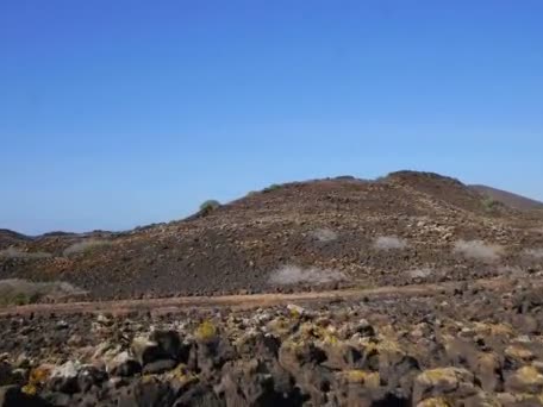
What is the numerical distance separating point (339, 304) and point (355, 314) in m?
3.41

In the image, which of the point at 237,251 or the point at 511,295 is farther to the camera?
the point at 237,251

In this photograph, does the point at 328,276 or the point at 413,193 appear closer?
the point at 328,276

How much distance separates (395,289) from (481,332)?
8543 mm

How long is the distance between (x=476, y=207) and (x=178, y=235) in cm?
2105

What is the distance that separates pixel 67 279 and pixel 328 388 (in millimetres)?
16735

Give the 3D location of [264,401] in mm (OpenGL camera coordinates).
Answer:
(-57, -1735, -6044)

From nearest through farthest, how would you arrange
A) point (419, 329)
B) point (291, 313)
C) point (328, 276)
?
point (419, 329)
point (291, 313)
point (328, 276)

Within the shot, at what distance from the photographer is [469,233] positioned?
25474mm

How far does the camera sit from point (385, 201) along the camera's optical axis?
33.2m

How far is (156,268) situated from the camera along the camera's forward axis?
72.8 feet

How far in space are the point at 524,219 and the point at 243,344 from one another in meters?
32.4

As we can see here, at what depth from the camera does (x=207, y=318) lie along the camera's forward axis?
1396 cm

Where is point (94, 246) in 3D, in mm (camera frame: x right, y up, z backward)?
(-6538, -1610, -25867)

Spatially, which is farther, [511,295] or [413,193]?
[413,193]

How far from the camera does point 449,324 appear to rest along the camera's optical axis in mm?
11077

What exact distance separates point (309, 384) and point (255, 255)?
16.1 m

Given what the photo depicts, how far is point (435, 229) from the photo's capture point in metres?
26.2

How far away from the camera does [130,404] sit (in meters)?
5.73

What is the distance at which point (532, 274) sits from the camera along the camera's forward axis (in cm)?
2036

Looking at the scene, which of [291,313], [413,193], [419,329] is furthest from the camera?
[413,193]

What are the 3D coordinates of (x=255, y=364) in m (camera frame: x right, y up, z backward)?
(-0.15, -1.53, -6.57)

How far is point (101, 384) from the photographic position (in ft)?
20.6
